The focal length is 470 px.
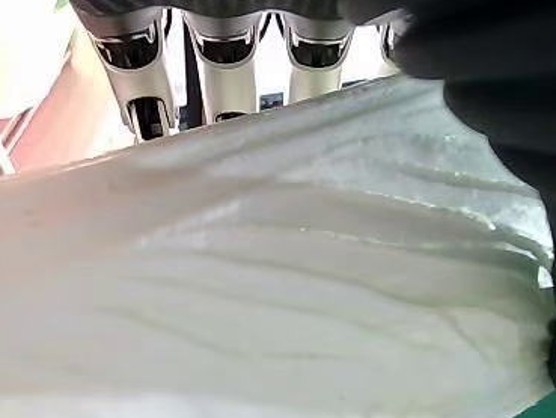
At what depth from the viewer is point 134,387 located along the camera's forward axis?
0.083 m

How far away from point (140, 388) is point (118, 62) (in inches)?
3.14

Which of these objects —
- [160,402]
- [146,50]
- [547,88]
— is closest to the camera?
[547,88]

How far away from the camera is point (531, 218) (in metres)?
0.100

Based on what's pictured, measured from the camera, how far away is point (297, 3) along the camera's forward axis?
87 mm

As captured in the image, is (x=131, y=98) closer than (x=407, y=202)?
No

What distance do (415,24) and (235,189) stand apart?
1.74 inches

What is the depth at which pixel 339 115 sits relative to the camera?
0.098 meters

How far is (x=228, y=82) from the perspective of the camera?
0.490 ft

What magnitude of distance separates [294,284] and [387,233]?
0.022m

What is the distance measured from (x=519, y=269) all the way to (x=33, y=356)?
0.313 ft

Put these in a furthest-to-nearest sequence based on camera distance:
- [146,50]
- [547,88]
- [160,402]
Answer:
[146,50] → [160,402] → [547,88]

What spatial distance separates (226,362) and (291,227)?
0.029 m

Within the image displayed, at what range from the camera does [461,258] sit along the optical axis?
96mm

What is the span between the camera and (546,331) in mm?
95

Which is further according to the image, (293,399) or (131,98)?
(131,98)

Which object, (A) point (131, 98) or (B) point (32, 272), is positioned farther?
(A) point (131, 98)

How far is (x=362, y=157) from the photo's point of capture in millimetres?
98

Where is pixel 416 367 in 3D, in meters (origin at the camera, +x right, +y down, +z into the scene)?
(0.028, 0.032, 0.092)

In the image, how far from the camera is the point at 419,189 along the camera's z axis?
9.9 centimetres

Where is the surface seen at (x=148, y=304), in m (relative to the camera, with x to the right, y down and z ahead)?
(-0.025, 0.018, 0.087)

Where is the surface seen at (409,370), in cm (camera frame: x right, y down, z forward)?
(2.6, 3.2, 9.1)
